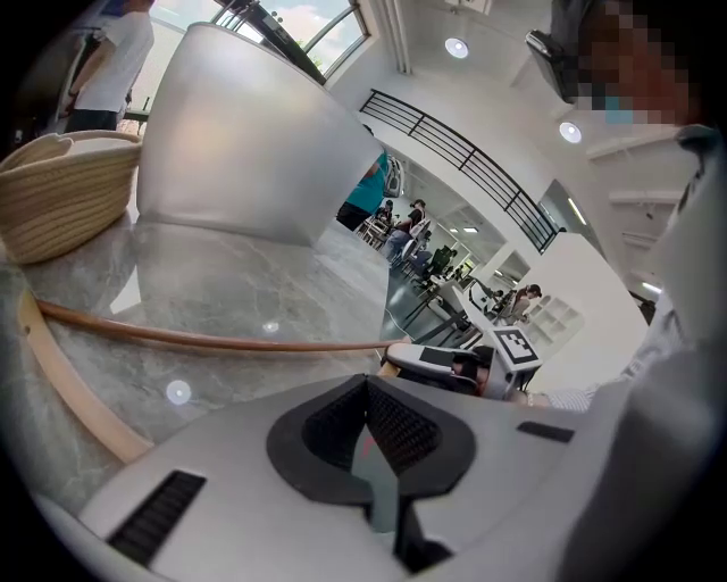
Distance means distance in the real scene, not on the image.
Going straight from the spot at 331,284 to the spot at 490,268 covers 4.84 m.
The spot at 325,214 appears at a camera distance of 0.31 m.
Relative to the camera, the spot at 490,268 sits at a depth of 3.77 m.
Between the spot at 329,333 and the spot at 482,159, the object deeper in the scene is the spot at 482,159.
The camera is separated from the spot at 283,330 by 0.16 m.
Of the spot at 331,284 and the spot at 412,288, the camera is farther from the spot at 412,288.
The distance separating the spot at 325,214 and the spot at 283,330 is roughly 0.23 m.
